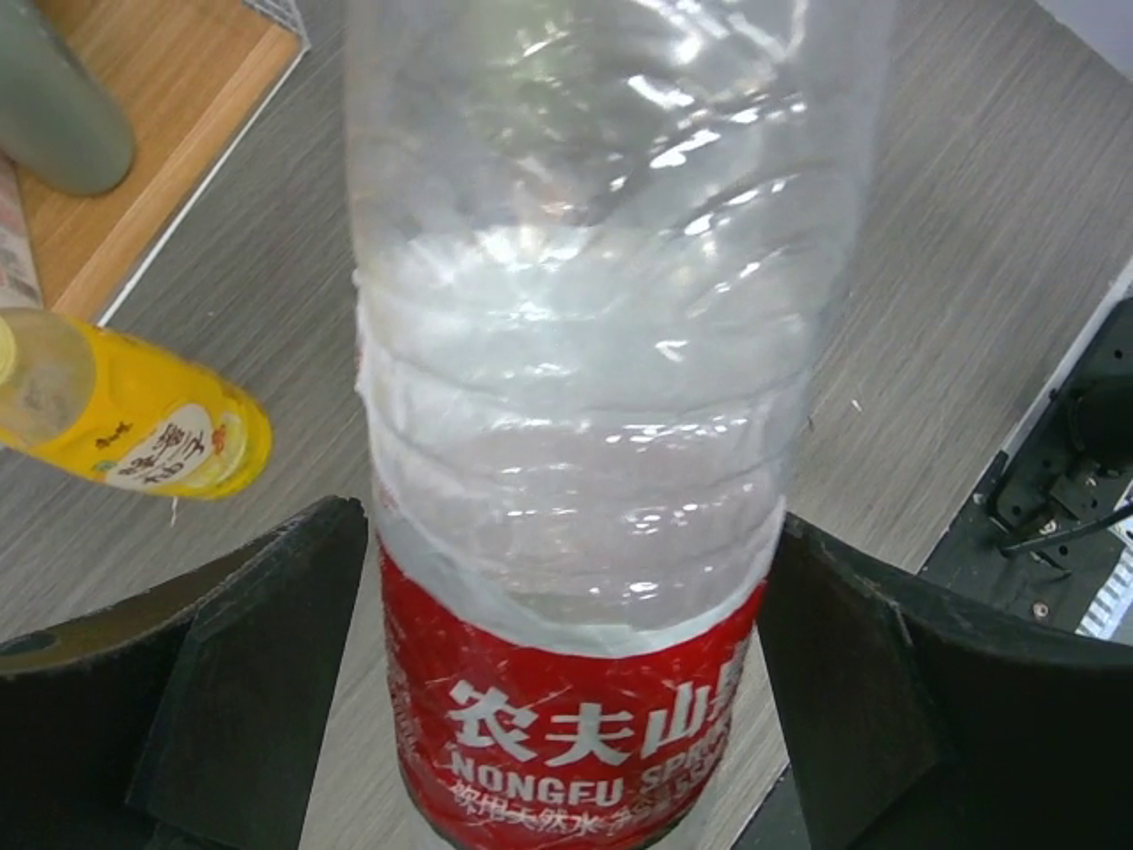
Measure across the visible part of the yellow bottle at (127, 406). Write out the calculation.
Real size ~ 5.7 cm
Edge pixels: (105, 482), (146, 344)
Apparent size = sqrt((146 - 105)**2 + (482 - 344)**2) = 144 px
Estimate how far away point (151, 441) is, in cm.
27.1
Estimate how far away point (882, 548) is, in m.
0.44
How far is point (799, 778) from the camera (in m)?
0.12
